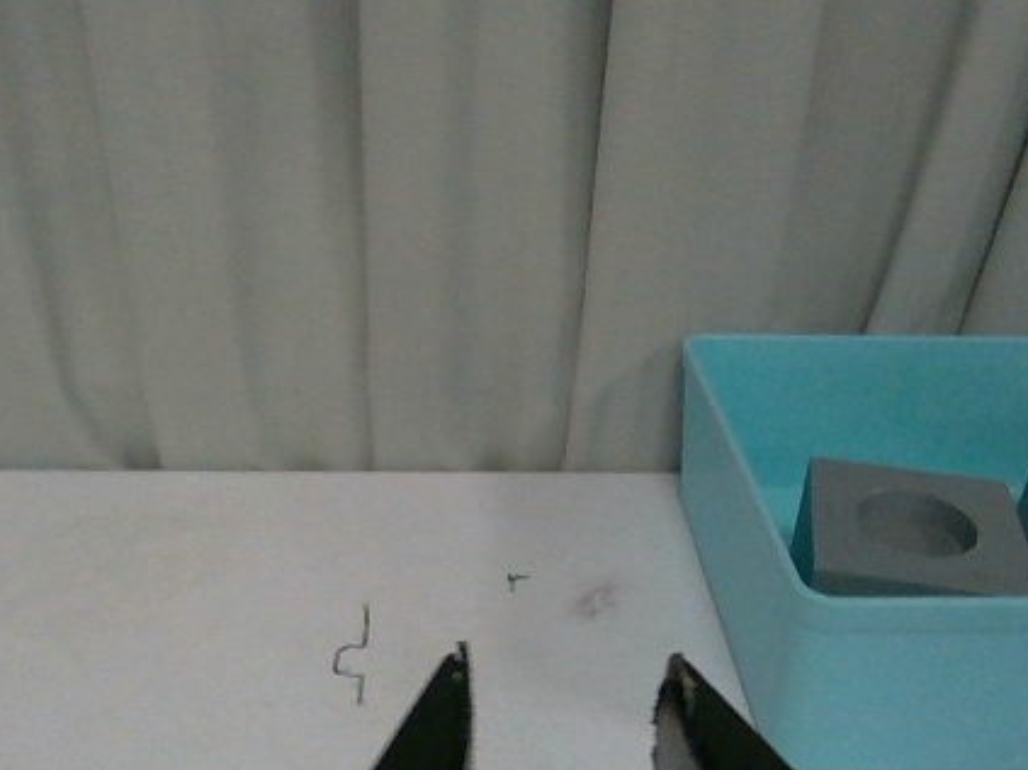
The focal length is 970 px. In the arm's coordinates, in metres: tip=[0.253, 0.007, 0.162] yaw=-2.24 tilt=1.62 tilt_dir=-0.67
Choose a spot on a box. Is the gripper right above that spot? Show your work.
Box: at (970, 676)
Where the gripper would land: below the picture
Error right in the picture ≈ 0.195 m
Error up in the picture ≈ 0.211 m
Picture right, in the arm's axes = (cos(yaw), sin(yaw)) = (cos(-2.24), sin(-2.24)) = (-0.620, -0.784)
Picture up, in the arm's axes = (-sin(yaw), cos(yaw)) = (0.784, -0.620)
Move = error right × picture right + error up × picture up = 0.195 × (-0.620, -0.784) + 0.211 × (0.784, -0.620) = (0.045, -0.284) m
Goal = tip + move = (0.253, 0.007) + (0.045, -0.284) = (0.298, -0.277) m
Length of the move = √(0.045² + (-0.284)²) = 0.288 m
Lined up (within 0.02 m)? 0.288 ≥ 0.02, so no
